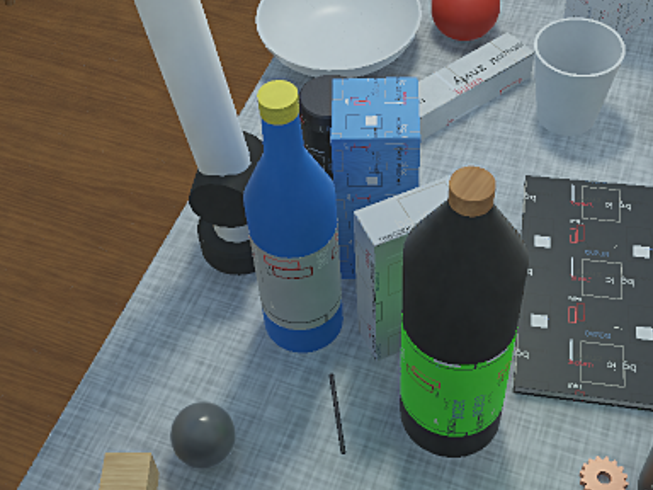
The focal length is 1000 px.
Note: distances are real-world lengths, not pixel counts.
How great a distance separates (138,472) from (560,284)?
0.427 m

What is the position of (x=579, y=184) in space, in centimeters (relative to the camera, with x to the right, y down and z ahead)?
(25.8, -6.2, 103.5)

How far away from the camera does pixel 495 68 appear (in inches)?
43.55

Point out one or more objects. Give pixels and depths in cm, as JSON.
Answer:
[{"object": "block", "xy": [128, 485], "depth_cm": 82.8}, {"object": "bottle", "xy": [293, 230], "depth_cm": 79.5}]

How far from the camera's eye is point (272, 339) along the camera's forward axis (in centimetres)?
95.0

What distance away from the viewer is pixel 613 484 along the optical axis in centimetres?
84.8

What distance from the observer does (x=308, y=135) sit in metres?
1.004

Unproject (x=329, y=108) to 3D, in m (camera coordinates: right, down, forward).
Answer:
(0.003, -0.135, 0.983)

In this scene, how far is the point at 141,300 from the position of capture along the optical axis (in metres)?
0.988

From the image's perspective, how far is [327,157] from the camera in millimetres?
1018

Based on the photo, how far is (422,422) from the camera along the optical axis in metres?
0.845

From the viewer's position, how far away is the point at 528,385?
2.953ft
